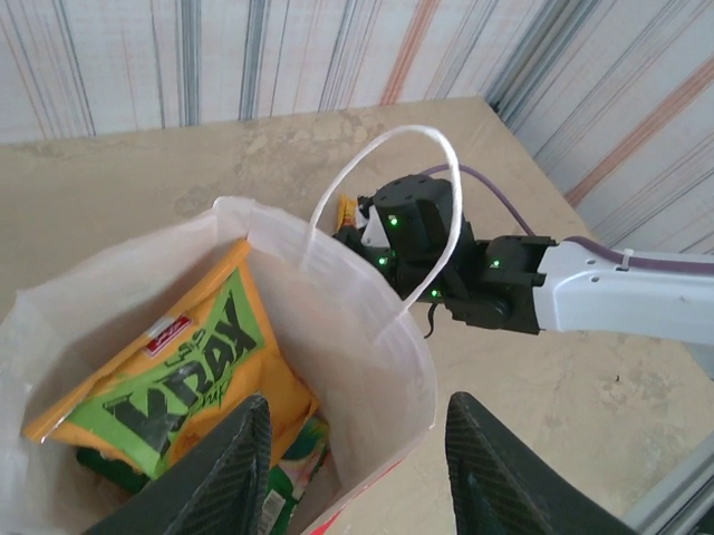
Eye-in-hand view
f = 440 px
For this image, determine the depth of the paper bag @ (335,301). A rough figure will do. around 0.31 m
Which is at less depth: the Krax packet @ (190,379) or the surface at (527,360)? the Krax packet @ (190,379)
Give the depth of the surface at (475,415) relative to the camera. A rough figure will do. around 0.08 m
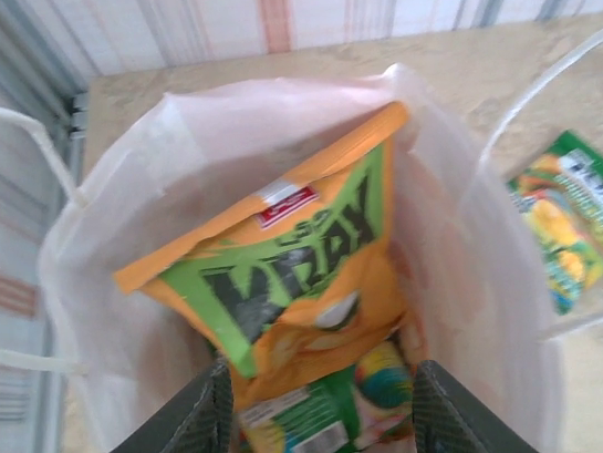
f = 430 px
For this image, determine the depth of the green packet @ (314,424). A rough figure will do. around 0.29 m
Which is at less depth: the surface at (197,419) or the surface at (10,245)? the surface at (197,419)
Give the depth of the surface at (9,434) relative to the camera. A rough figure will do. around 0.41 m
